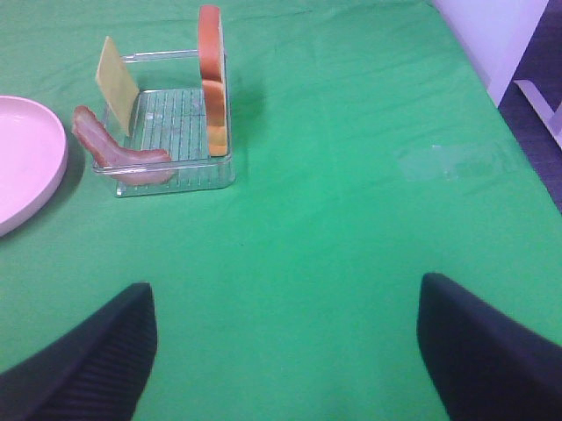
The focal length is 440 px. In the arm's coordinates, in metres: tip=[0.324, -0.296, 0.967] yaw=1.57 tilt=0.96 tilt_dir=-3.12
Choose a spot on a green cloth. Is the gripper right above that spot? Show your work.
Green cloth: at (383, 173)
Spot straight below the gripper: below the image
Offset right in the image ≈ 0.111 m
Offset up in the image ≈ 0.240 m
Image right, in the arm's axes = (cos(yaw), sin(yaw)) = (cos(1.57), sin(1.57)) = (0.001, 1.000)
Image up, in the arm's axes = (-sin(yaw), cos(yaw)) = (-1.000, 0.001)
Move = offset right × image right + offset up × image up = 0.111 × (0.001, 1.000) + 0.240 × (-1.000, 0.001) = (-0.240, 0.111) m
Goal = tip + move = (0.324, -0.296) + (-0.240, 0.111) = (0.084, -0.185) m
Length of the move = √((-0.240)² + 0.111²) = 0.264 m
Lined up (within 0.02 m)? 0.264 ≥ 0.02, so no
